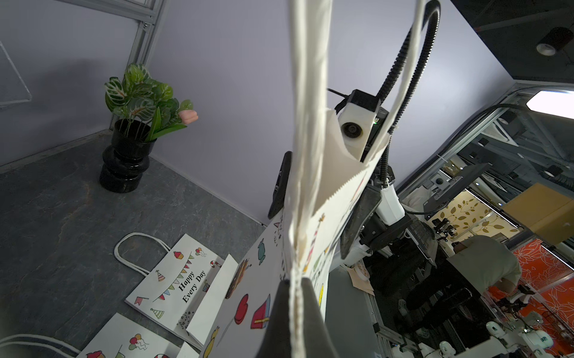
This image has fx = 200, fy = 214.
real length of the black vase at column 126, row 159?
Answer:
195 mm
